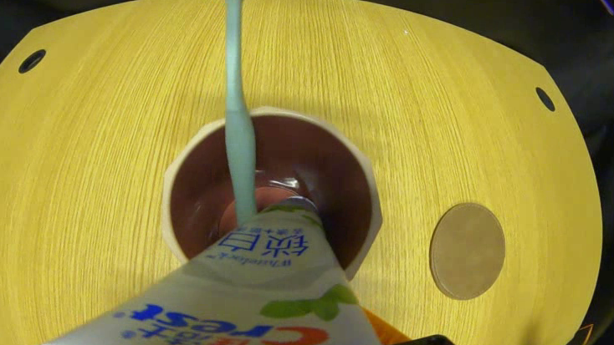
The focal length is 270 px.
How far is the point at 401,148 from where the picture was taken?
23.3 cm

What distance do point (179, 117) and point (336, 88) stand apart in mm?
152

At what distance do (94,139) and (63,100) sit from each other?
10.1 cm

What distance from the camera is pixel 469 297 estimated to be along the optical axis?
0.19 metres

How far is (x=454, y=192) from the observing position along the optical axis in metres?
0.23

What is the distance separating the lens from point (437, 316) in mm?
179

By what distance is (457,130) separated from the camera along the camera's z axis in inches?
10.03

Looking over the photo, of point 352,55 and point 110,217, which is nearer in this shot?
point 110,217

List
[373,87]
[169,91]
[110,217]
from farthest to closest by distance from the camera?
[373,87] > [169,91] > [110,217]

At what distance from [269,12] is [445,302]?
1.360 feet

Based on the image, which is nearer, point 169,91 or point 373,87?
point 169,91

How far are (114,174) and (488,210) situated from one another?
354mm

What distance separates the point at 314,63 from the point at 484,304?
12.90 inches

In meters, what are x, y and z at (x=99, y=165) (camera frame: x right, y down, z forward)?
(-0.184, -0.008, 0.186)

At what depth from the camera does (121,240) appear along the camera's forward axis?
16.9cm

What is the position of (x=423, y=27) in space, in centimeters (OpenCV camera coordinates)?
(19.2, -25.7, 33.6)

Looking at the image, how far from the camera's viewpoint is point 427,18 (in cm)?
35.6

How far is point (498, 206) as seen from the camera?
0.752 feet

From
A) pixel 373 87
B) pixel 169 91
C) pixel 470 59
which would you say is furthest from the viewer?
pixel 470 59

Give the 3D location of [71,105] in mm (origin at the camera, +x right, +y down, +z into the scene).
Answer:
(-259, -89, 203)

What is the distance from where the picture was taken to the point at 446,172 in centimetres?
23.1

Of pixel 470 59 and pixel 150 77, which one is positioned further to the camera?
pixel 470 59

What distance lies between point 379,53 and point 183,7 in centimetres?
27.6
